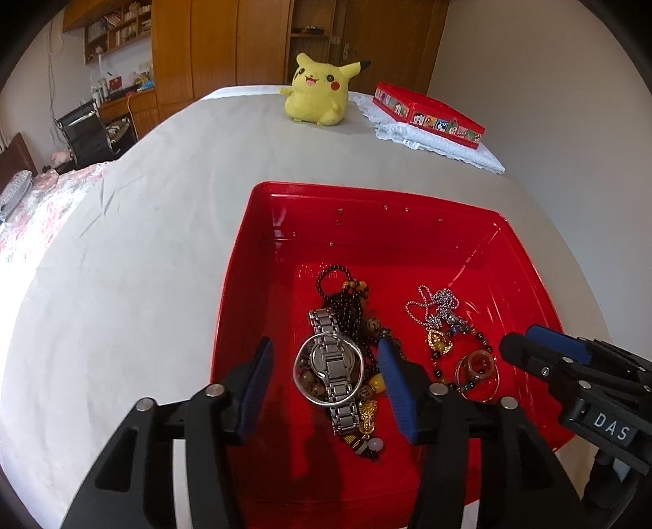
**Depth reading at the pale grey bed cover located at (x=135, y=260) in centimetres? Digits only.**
20.5

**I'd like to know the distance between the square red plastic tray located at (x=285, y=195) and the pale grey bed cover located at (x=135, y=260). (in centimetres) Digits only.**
17.3

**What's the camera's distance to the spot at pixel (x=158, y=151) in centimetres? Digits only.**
34.6

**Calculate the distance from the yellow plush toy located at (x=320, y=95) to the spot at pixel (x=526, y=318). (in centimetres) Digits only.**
48.0

